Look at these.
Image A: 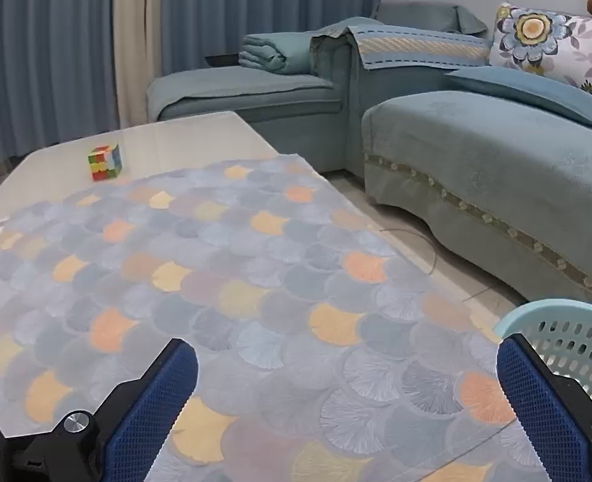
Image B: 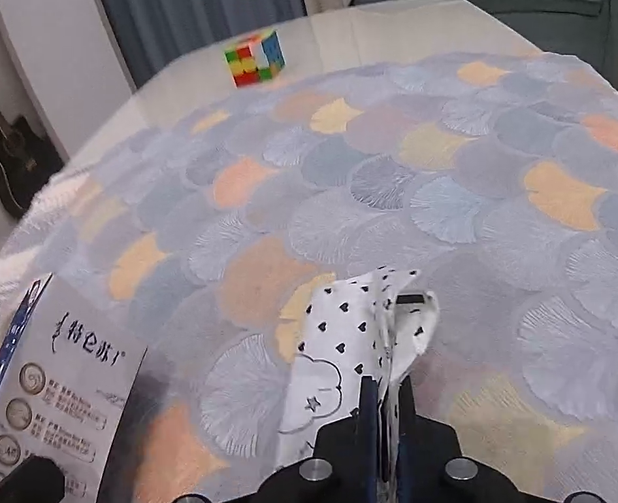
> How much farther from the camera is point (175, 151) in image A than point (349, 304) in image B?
650 mm
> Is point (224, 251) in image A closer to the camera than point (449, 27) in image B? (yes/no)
yes
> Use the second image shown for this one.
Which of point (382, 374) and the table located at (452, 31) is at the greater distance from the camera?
the table located at (452, 31)
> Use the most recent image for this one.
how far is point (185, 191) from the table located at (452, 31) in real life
429 mm
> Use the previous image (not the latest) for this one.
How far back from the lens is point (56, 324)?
323 mm
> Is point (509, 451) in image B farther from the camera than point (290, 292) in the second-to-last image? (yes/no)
no
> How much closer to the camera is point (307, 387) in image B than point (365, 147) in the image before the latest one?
1176 mm
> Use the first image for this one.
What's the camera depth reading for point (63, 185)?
663 mm
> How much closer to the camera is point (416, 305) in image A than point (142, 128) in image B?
169 mm
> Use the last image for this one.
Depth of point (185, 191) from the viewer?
295 mm
